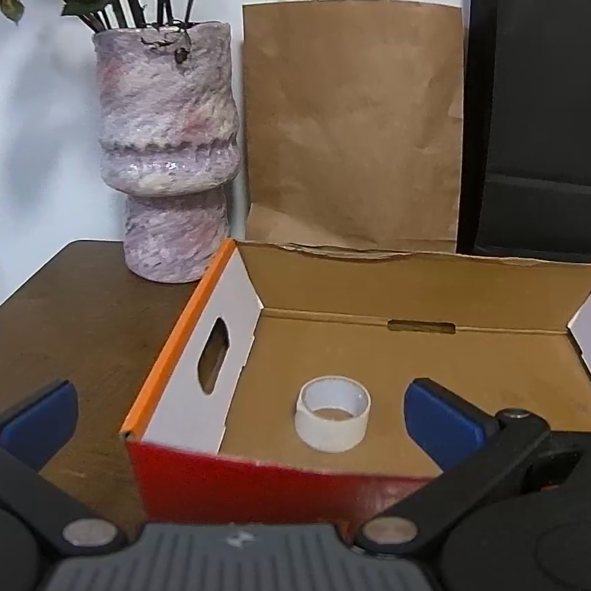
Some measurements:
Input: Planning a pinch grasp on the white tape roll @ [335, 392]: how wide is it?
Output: 43 millimeters
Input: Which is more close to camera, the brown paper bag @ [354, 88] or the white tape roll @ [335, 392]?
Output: the white tape roll
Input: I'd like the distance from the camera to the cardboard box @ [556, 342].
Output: 375 millimeters
